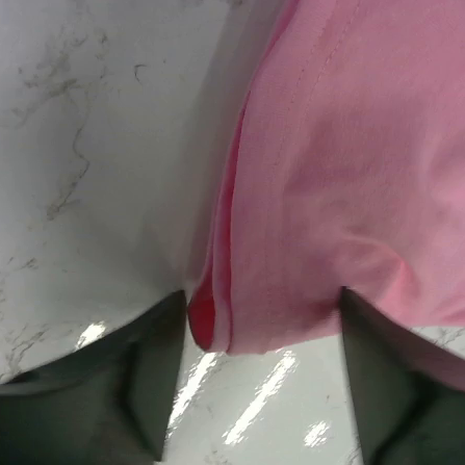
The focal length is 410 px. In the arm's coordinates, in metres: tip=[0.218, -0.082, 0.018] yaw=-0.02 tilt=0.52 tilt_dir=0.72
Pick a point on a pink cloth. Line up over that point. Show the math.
Pink cloth: pixel (410, 165)
Where the gripper would land: (260, 301)
Gap right in the image ~ 0.058 m
Gap up in the image ~ 0.044 m
Image right, in the arm's axes = (cos(yaw), sin(yaw)) = (cos(-0.02), sin(-0.02)) = (1.000, -0.020)
Image up, in the arm's axes = (-sin(yaw), cos(yaw)) = (0.020, 1.000)
Move = gap right * image right + gap up * image up = 0.058 * (1.000, -0.020) + 0.044 * (0.020, 1.000) = (0.059, 0.043) m
Target = tip + move = (0.218, -0.082) + (0.059, 0.043) = (0.277, -0.039) m
Length of the move = sqrt(0.059**2 + 0.043**2) = 0.073 m
Lined up already (within 0.02 m)? 0.073 >= 0.02, so no
